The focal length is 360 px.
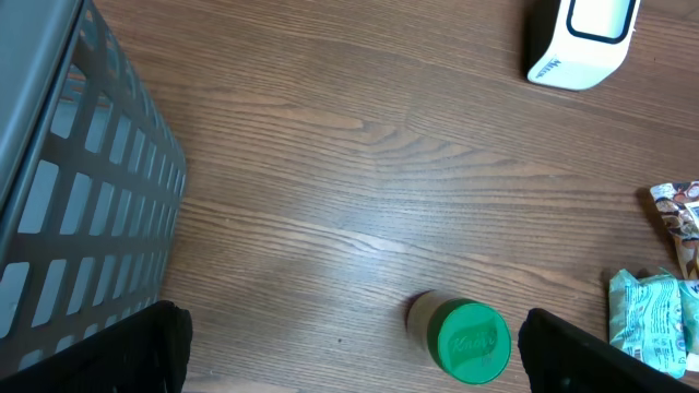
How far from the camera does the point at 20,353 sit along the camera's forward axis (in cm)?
12.5

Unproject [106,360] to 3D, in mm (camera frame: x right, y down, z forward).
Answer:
(-47, 31, 68)

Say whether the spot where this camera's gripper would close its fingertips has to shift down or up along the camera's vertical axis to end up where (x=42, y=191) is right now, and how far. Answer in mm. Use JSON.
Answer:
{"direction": "up", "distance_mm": 36}

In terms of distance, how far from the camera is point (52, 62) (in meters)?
0.113

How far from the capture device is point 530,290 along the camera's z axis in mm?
393

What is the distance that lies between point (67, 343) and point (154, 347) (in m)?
0.112

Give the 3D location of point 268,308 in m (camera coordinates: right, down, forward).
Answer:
(-0.083, 0.110, 0.353)

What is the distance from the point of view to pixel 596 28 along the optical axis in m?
0.371

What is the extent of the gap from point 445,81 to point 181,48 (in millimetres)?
295

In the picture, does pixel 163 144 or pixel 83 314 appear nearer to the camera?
pixel 83 314

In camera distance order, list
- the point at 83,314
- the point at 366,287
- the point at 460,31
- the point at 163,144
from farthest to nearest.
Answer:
1. the point at 460,31
2. the point at 366,287
3. the point at 163,144
4. the point at 83,314

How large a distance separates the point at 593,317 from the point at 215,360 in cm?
41.1

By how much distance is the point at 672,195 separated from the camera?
402 millimetres

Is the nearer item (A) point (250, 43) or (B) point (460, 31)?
(A) point (250, 43)

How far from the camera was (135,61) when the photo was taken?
14.48 inches

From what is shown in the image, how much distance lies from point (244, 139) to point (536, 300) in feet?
1.199

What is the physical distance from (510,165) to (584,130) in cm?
11.3

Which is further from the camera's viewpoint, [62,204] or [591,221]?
[591,221]

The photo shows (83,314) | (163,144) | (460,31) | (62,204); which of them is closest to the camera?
(62,204)

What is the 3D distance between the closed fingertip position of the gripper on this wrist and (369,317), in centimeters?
28.5

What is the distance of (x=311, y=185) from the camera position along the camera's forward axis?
37.6 cm

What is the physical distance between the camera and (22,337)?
0.125m

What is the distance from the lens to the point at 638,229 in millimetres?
423

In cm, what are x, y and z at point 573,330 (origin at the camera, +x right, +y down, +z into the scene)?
(5.0, 3.0, 7.8)

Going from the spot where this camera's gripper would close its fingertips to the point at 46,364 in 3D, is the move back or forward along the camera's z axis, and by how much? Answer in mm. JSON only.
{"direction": "back", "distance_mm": 35}

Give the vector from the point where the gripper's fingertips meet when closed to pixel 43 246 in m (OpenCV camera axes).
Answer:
(-0.111, -0.016, 0.033)

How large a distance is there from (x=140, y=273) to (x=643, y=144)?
56.3 centimetres
